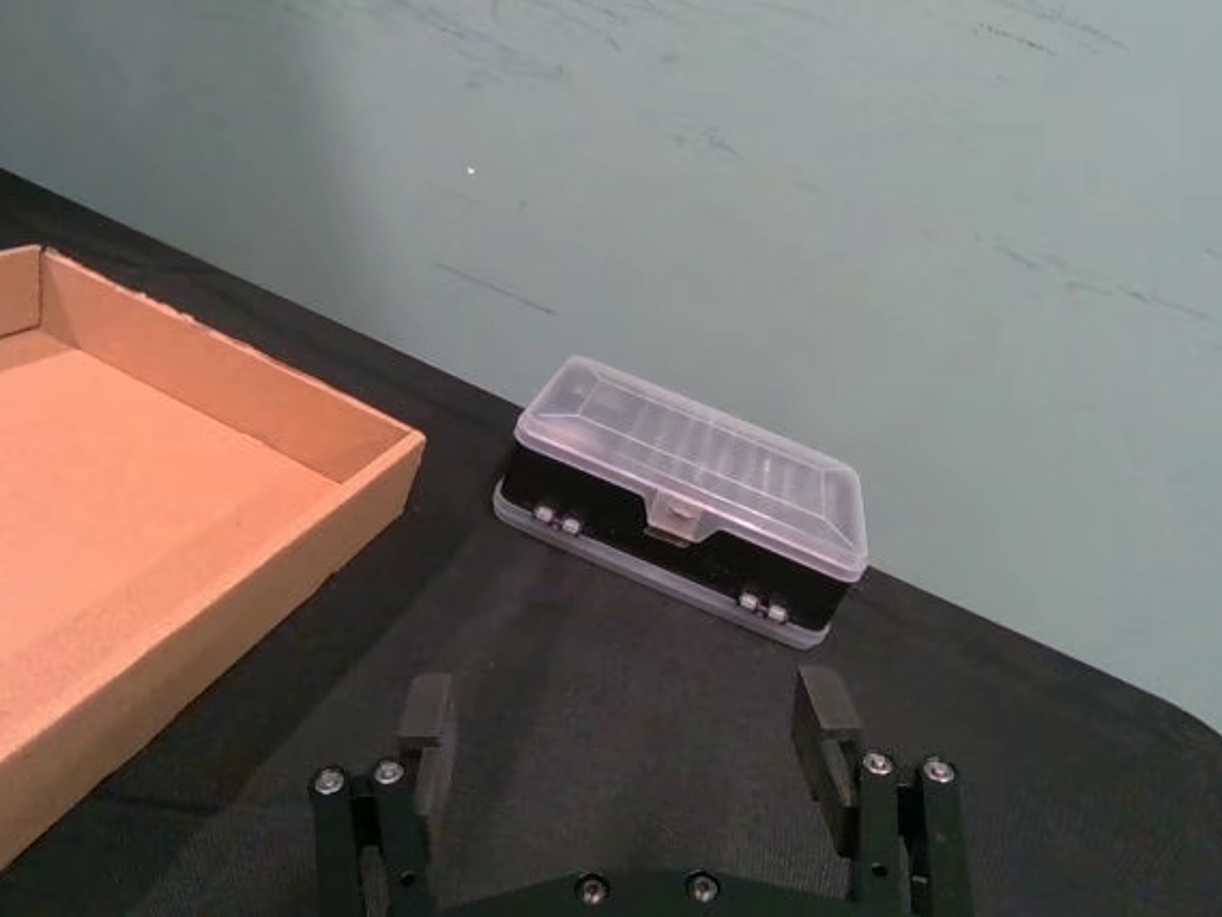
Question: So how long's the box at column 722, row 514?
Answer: Roughly 15.5 cm.

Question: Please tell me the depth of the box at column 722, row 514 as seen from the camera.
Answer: Roughly 34.8 cm.

